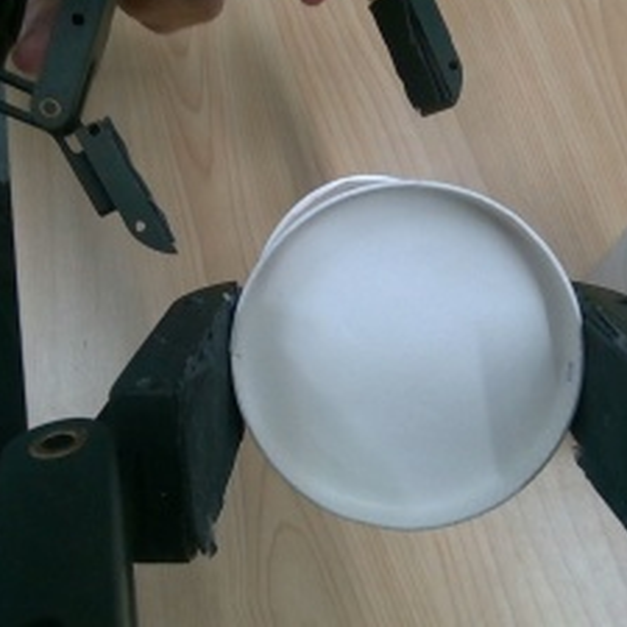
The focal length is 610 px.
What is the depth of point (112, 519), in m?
0.054
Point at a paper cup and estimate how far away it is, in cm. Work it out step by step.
Position in the image: (408, 346)
Opposite edges: (232, 355), (581, 355)
Size in the image = 581 - 232 = 349 px
Real size ≈ 5.2 cm
Depth = focal length × real size / size in the image = 610 × 5.2 / 349 = 9.1 cm
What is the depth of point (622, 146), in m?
0.299
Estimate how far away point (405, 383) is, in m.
0.093
